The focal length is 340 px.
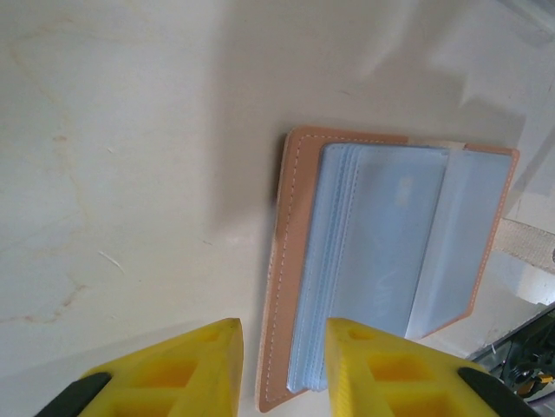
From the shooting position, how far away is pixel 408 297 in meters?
0.152

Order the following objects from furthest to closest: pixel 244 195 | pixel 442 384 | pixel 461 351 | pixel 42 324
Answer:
pixel 461 351, pixel 244 195, pixel 42 324, pixel 442 384

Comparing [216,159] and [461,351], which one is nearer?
[216,159]

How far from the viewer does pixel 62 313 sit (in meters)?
0.081

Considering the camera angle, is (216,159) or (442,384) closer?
(442,384)

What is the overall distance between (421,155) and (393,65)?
3.4 centimetres

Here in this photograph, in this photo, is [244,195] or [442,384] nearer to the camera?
[442,384]

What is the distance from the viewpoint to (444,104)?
14.6cm

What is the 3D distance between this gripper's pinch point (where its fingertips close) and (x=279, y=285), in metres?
0.022

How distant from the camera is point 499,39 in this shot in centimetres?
15.6

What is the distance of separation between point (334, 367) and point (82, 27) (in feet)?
0.300

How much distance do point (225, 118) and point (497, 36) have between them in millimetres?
142

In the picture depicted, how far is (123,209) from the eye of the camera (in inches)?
3.25

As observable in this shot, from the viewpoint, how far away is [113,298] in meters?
0.087

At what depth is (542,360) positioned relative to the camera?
13.97 inches

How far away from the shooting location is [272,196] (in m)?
0.107

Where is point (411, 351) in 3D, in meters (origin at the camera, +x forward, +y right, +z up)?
(0.071, 0.028, -0.030)

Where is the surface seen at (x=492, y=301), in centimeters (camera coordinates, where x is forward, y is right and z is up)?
(25.2, 16.0, -7.0)

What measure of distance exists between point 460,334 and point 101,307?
9.23 inches

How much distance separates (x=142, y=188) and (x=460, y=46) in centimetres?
13.8

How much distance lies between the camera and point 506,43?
0.161m

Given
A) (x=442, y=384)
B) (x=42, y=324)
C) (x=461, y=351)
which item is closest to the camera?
(x=442, y=384)

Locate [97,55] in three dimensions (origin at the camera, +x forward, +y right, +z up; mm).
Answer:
(71, -38, 32)

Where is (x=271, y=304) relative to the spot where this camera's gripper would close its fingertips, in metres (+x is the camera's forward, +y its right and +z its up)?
(0.020, -0.004, 0.003)

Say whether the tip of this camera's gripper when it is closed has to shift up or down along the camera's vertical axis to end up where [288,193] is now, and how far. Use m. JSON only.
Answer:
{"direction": "up", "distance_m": 0.039}

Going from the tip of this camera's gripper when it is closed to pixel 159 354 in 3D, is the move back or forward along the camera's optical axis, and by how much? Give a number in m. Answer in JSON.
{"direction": "back", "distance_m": 0.022}
